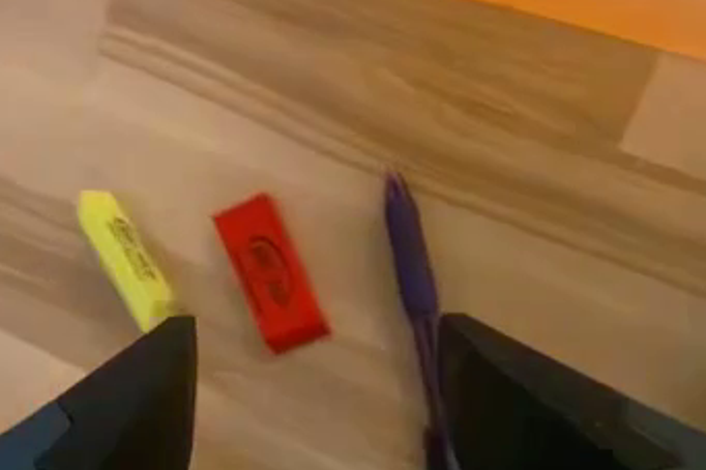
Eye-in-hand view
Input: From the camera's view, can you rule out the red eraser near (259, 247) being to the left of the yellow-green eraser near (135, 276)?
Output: Yes.
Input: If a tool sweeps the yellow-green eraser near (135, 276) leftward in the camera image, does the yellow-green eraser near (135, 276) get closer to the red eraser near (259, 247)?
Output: No.
